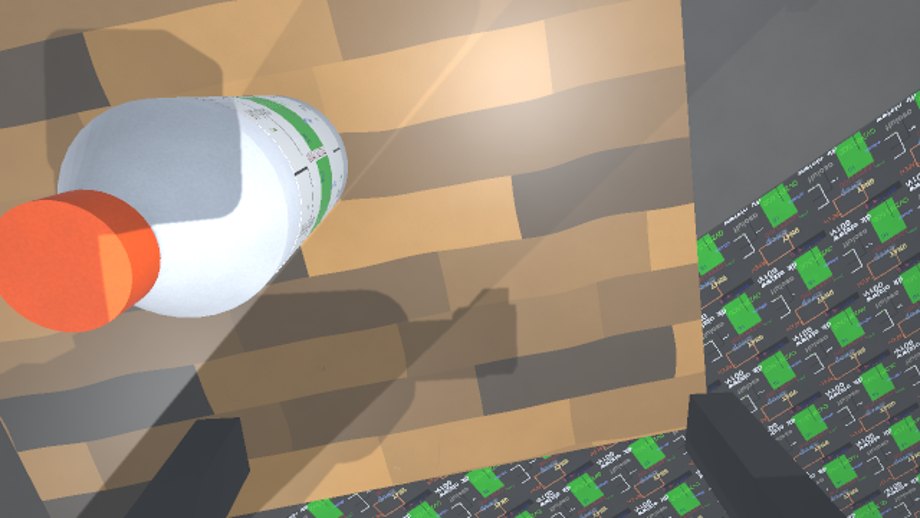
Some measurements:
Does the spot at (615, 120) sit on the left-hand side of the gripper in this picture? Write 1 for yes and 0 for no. 0
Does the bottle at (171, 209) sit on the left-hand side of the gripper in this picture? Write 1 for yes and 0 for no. 1
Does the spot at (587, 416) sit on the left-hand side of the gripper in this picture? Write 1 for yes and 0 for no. 0
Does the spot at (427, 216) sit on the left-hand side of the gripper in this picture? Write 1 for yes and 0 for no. 1
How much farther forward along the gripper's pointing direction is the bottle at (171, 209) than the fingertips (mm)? 27mm
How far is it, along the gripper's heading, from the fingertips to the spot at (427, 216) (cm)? 18.4cm
